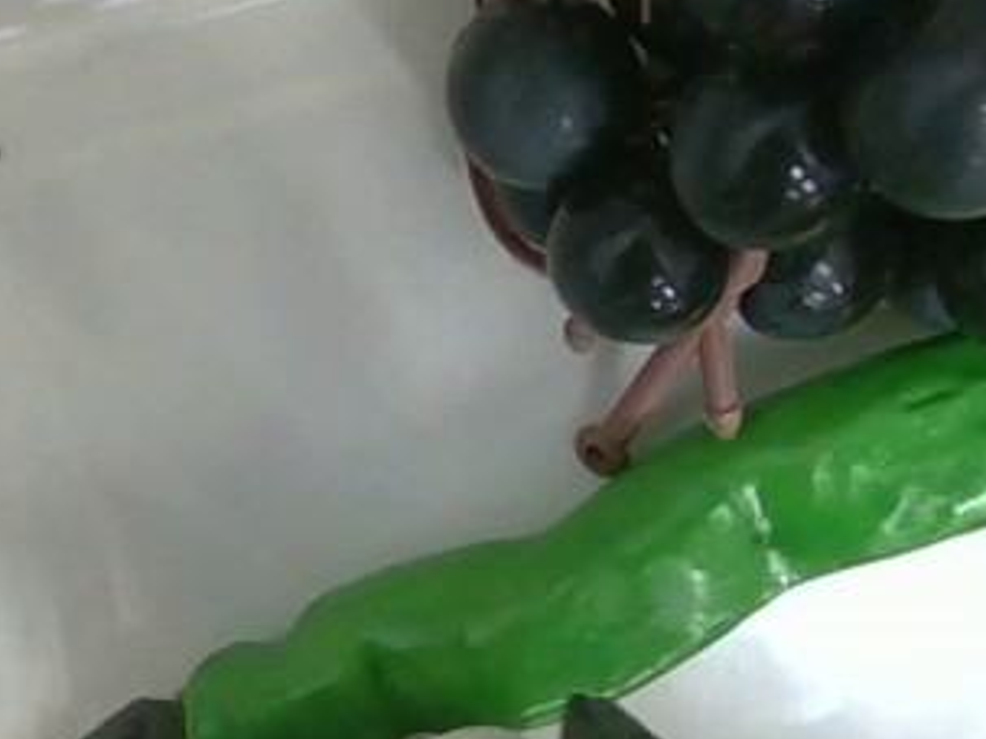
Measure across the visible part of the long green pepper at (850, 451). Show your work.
Real size ≈ 2.1 cm
Edge pixels: (820, 379), (894, 556)
Size in the image = sqrt((894 - 820)^2 + (556 - 379)^2) = 192 px
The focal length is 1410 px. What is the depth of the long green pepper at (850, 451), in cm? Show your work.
Distance from the camera = focal length * real size / size in the image = 1410 * 2.1 / 192 = 15.4 cm
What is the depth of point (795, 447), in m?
0.153
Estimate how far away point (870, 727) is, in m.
0.183
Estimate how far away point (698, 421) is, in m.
0.165
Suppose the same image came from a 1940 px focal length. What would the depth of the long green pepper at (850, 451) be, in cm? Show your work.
Distance from the camera = focal length * real size / size in the image = 1940 * 2.1 / 192 = 21.2 cm
